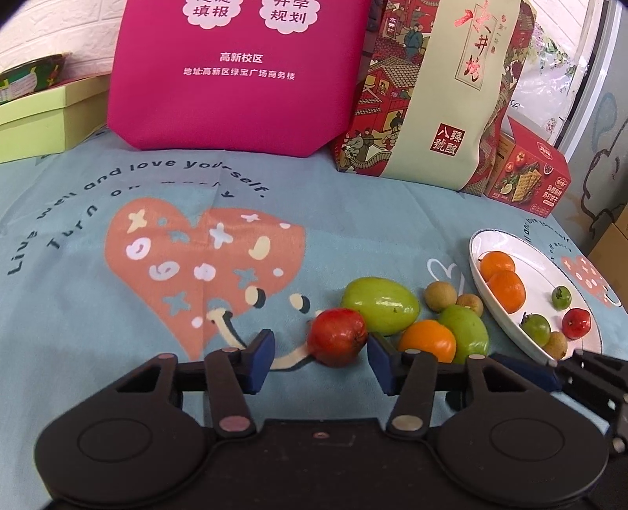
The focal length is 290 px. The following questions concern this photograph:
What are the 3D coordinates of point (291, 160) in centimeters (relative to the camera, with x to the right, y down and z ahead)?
(-3.5, -12.9, 33.2)

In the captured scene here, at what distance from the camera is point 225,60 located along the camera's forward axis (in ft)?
0.807

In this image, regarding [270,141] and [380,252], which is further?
[270,141]

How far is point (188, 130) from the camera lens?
0.277m

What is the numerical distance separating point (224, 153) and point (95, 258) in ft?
0.640

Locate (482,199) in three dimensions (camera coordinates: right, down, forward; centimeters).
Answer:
(26.2, -11.3, 41.4)

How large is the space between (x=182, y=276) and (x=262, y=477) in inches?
6.03

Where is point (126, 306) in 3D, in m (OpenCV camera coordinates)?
(-0.114, 0.022, 0.143)

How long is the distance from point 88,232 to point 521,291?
13.88 inches

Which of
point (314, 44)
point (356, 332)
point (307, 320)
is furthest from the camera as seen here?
point (314, 44)

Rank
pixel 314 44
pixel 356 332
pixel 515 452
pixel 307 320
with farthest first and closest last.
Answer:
pixel 314 44 → pixel 307 320 → pixel 356 332 → pixel 515 452

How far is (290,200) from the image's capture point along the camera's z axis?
10.53 inches

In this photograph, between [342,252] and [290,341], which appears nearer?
[290,341]

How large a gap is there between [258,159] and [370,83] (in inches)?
6.07

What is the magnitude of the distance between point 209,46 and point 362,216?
25.4 centimetres

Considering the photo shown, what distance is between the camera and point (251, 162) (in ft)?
0.990

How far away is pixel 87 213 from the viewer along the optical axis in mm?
179

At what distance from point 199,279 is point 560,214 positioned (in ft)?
3.450

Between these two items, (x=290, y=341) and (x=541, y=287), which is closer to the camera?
(x=290, y=341)

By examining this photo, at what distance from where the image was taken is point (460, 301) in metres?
0.210

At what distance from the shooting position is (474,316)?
0.583ft

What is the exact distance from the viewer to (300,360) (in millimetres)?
154

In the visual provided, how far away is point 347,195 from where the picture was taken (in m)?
0.305
